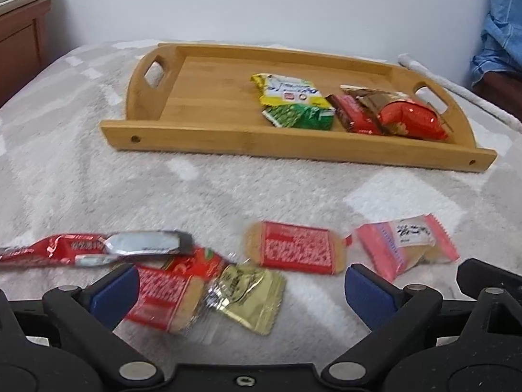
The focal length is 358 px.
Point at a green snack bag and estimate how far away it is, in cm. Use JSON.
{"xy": [302, 116], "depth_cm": 30.6}
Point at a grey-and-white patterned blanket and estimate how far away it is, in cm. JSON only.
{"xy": [56, 185], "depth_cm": 26.1}
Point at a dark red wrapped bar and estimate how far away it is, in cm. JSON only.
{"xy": [355, 114], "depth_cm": 33.1}
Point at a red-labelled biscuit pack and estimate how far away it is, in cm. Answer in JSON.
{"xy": [164, 300], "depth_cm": 18.0}
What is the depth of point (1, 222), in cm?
22.9
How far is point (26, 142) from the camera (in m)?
0.317
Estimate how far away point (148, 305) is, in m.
0.179
